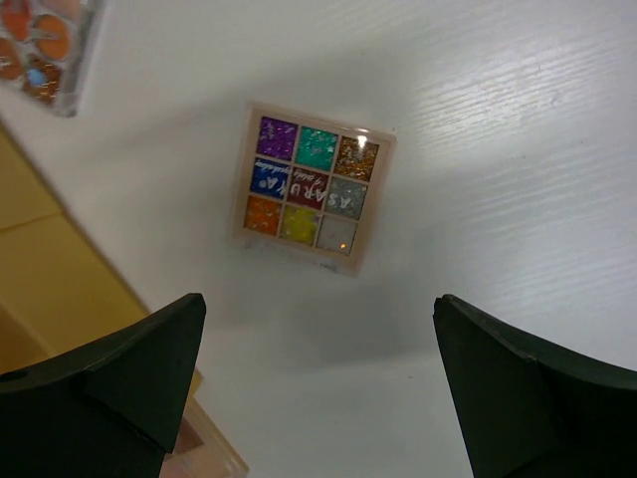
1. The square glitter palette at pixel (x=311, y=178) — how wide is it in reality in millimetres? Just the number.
70
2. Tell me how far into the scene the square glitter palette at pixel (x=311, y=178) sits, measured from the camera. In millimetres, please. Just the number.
189
